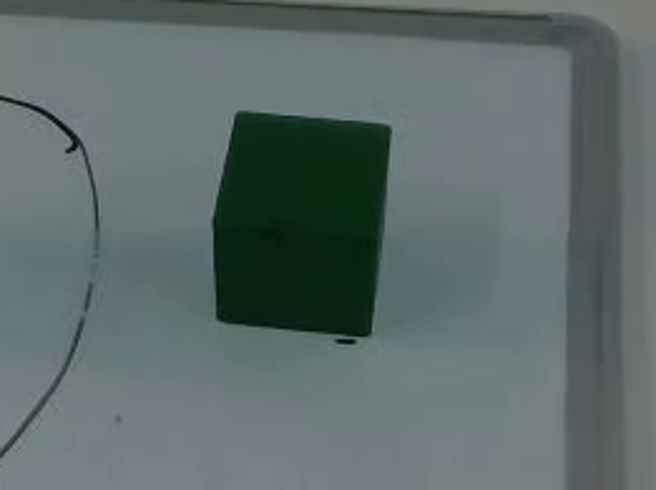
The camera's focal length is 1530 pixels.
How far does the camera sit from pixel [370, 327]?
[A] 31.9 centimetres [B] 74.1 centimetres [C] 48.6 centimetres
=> C
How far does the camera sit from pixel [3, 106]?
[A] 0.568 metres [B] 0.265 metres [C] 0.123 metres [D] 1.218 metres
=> A
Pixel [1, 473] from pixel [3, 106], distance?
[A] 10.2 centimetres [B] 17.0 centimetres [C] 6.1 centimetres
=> B
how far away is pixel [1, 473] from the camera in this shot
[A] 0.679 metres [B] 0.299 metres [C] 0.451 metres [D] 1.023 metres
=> C
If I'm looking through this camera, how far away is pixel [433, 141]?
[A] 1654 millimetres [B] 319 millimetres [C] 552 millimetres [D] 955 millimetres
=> C
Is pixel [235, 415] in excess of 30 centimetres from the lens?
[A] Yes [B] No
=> A
